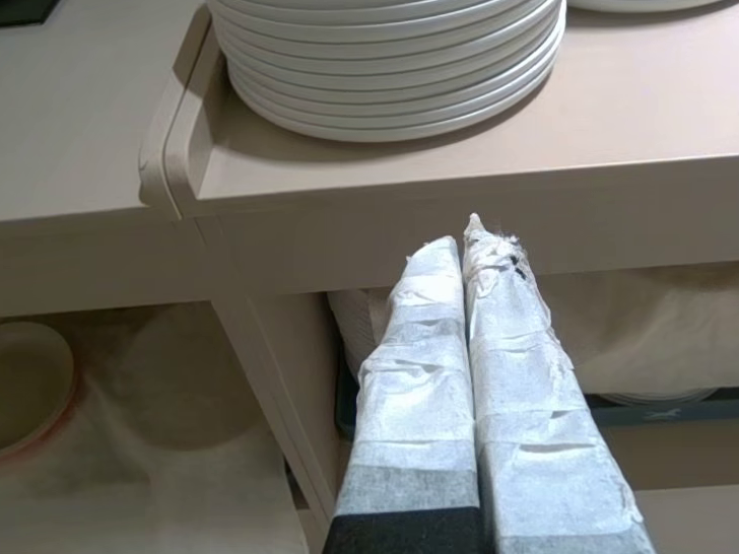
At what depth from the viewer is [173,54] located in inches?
20.78

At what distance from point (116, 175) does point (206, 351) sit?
439 mm

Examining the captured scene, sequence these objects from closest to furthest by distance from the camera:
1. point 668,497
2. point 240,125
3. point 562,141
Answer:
1. point 562,141
2. point 240,125
3. point 668,497

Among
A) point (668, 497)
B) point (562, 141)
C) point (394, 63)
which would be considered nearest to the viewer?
point (394, 63)

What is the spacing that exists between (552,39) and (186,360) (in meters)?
0.606

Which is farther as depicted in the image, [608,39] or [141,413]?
[141,413]

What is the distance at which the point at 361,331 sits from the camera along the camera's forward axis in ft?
2.199

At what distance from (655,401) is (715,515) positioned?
176 millimetres

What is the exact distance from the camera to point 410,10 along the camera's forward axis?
0.339 metres

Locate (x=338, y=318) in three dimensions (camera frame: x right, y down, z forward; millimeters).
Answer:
(-32, 44, 696)

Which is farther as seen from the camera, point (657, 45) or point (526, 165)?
point (657, 45)

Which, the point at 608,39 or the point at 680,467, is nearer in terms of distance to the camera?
the point at 608,39

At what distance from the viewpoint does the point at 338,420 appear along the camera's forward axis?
0.755m

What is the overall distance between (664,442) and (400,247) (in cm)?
52.6

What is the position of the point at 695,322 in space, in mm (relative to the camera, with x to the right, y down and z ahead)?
(328, 46, 633)

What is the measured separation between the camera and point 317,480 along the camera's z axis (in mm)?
698

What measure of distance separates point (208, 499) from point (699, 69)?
651 millimetres

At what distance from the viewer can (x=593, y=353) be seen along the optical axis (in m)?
0.652

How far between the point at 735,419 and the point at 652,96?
53.5 centimetres

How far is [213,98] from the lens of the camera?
17.30 inches

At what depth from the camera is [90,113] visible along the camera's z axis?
1.578ft

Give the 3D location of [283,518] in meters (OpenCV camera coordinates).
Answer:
(-0.099, 0.280, 0.752)

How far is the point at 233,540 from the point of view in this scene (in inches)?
29.72
